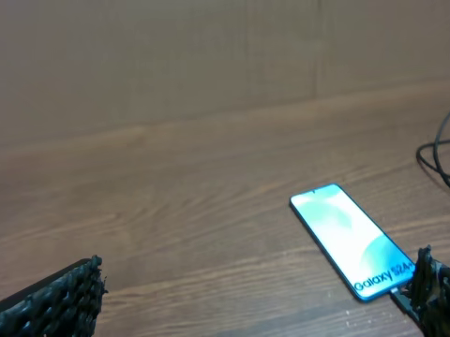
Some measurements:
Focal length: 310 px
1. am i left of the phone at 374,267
yes
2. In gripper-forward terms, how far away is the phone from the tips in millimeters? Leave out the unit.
168
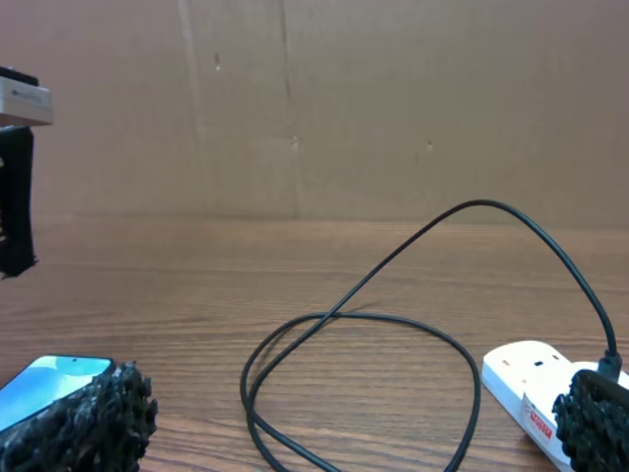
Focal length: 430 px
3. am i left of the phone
no
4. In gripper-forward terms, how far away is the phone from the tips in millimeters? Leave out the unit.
196
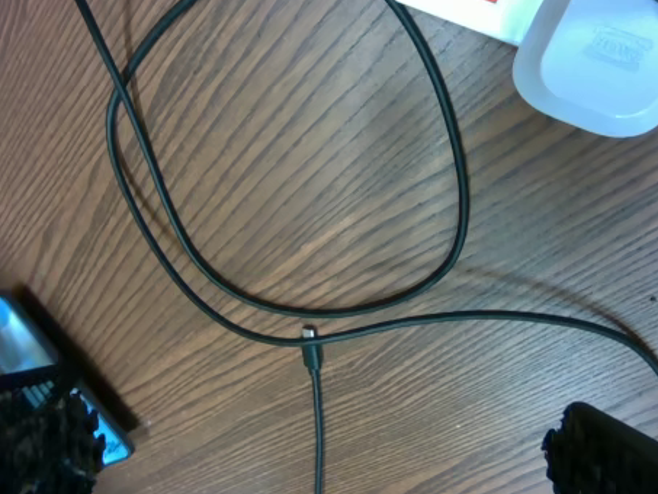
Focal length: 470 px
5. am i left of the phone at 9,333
no
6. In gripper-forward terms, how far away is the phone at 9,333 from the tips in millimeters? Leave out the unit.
223
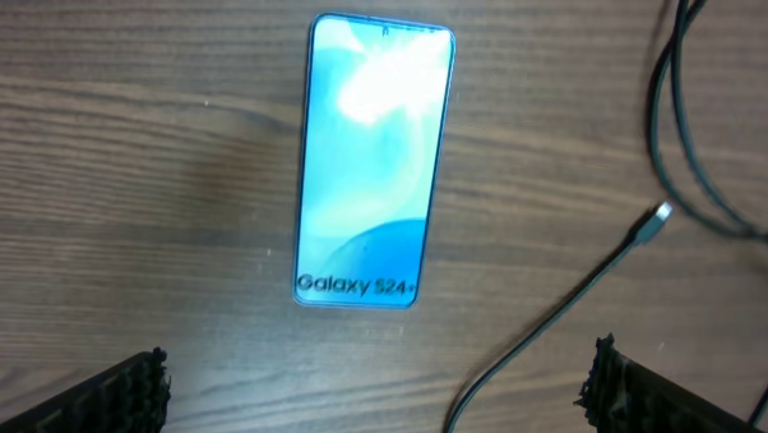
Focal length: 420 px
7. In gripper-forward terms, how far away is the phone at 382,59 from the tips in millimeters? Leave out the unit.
160
